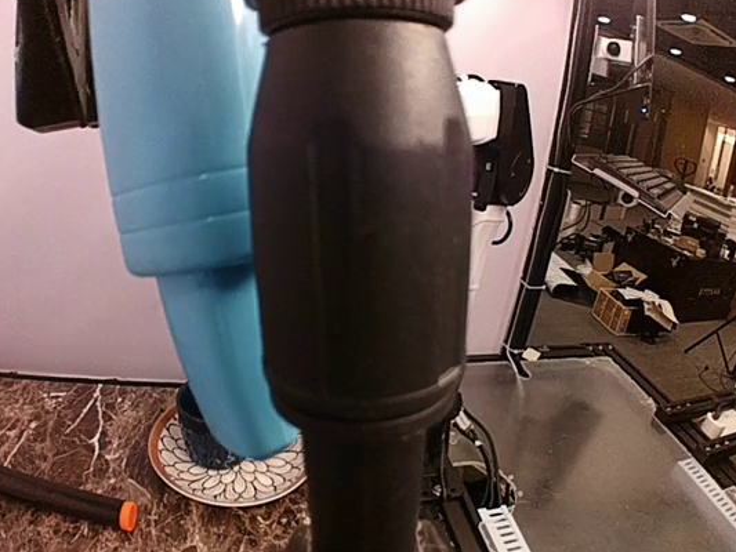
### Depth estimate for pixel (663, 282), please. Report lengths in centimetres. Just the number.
300.0

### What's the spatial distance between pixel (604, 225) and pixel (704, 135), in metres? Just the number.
1.843

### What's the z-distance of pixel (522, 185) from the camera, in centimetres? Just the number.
45.0

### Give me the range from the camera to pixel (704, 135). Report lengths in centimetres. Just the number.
410.3

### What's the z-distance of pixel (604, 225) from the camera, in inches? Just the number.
156.3

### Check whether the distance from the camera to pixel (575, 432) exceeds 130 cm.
no

